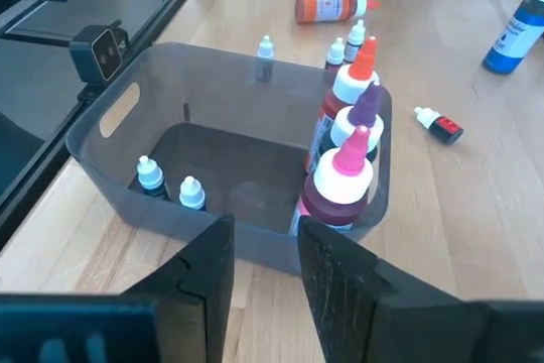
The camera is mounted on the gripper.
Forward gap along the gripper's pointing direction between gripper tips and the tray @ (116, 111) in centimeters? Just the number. 17.3
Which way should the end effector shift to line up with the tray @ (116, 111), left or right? left
